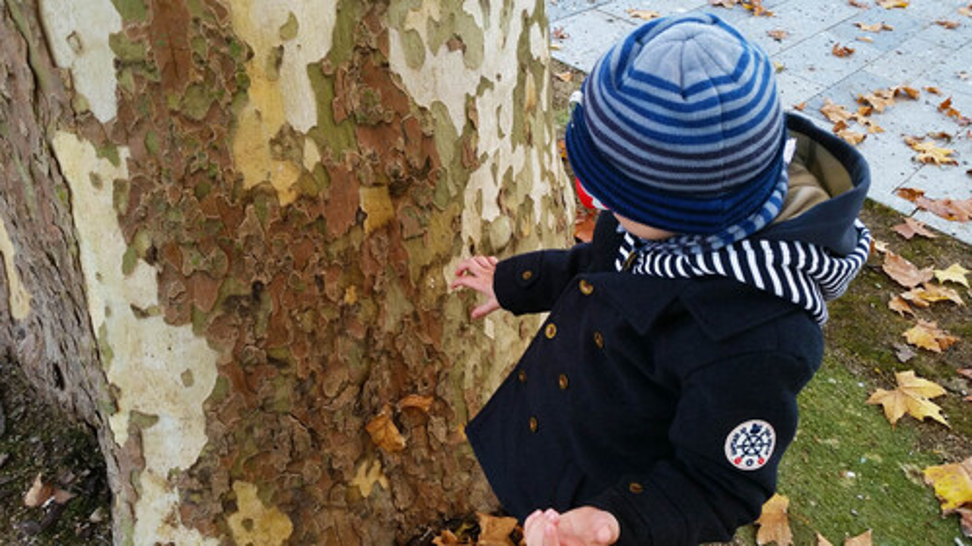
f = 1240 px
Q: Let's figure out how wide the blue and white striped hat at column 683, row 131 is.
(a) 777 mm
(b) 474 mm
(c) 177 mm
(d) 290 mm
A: (c)
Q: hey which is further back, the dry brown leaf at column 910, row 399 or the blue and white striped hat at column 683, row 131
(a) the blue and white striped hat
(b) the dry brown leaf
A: (b)
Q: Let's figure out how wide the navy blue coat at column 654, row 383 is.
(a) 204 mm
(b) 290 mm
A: (b)
